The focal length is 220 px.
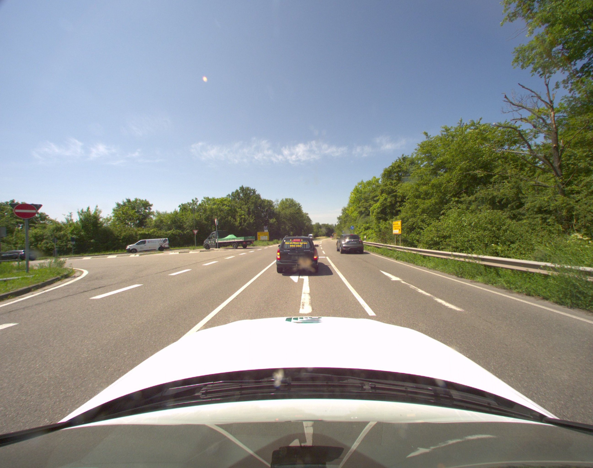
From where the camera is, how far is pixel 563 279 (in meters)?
4.50

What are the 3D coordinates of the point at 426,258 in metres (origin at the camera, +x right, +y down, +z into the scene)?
(6.13, 1.23, 10.84)

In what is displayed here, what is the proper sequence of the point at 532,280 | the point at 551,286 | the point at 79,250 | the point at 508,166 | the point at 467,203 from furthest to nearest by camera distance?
the point at 79,250
the point at 467,203
the point at 508,166
the point at 532,280
the point at 551,286

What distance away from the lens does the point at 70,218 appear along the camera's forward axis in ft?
130

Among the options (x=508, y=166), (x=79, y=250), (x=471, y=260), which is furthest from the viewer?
(x=79, y=250)

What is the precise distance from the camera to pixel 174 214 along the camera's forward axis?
135 ft

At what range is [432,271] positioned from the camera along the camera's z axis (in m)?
8.84

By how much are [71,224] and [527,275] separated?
49.4 m

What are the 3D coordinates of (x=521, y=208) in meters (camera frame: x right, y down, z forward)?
(10.48, -1.14, 10.54)

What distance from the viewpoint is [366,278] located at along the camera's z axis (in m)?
7.56

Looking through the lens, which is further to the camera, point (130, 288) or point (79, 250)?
point (79, 250)

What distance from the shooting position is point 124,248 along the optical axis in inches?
1423

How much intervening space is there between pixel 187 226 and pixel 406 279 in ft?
139

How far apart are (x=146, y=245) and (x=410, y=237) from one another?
33757mm

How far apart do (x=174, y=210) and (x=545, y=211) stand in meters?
46.9

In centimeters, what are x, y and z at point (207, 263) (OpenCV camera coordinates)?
(-503, 163, 1199)

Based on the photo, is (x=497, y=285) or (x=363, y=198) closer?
(x=497, y=285)

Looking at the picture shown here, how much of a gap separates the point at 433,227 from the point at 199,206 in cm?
4828

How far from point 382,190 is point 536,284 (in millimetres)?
22096

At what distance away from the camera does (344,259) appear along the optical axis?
13134 mm

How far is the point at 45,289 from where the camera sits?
21.8ft

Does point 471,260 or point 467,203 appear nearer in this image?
point 471,260

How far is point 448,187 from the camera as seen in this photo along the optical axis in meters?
13.7
